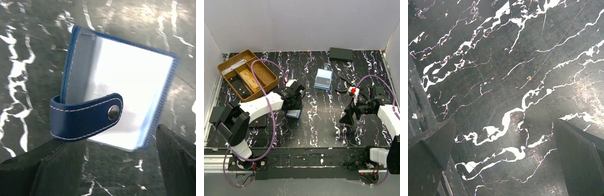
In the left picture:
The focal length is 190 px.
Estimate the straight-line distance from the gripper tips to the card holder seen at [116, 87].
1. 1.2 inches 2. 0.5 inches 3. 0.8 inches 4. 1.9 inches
4

